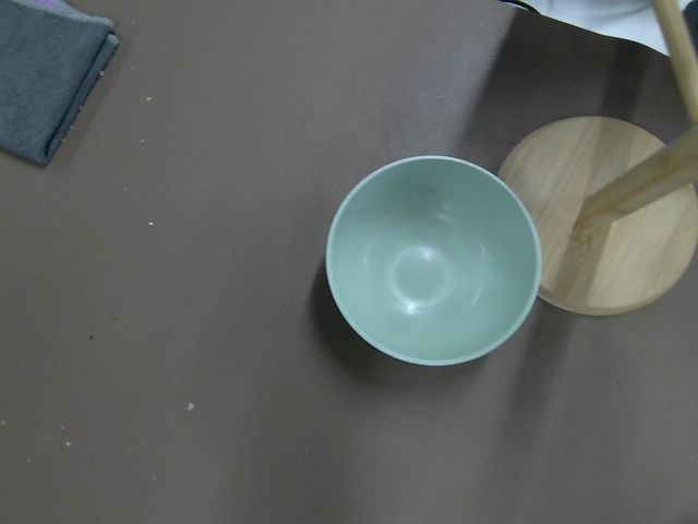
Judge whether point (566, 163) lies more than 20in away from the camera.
no
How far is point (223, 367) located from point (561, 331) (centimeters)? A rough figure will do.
~24cm
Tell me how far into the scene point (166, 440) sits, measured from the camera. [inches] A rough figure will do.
~14in
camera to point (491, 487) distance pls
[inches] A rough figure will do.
~14in
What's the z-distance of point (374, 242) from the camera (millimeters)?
~357mm
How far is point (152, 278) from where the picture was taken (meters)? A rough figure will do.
~0.37m
